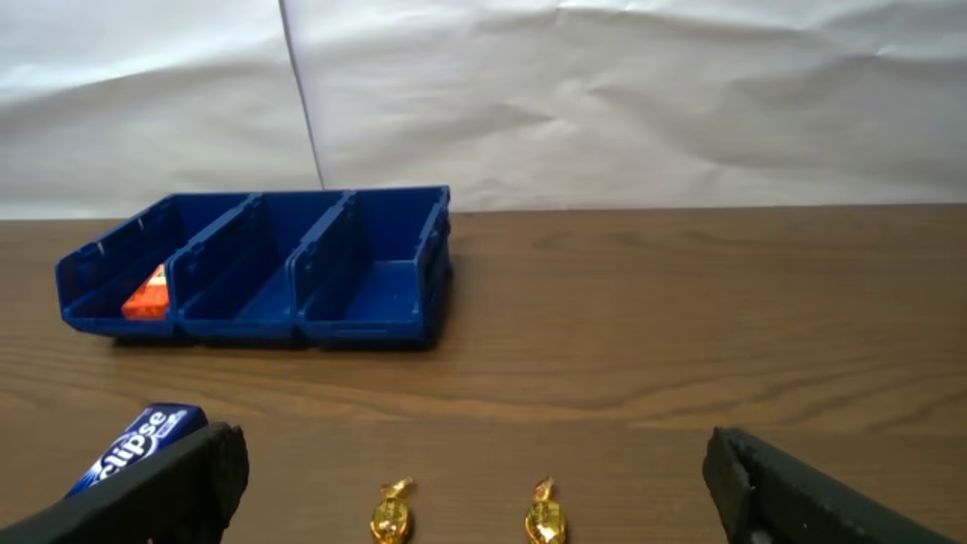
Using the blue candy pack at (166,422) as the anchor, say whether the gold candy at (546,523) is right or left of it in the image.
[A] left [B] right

[B]

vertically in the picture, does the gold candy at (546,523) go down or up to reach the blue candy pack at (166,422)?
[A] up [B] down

[A]

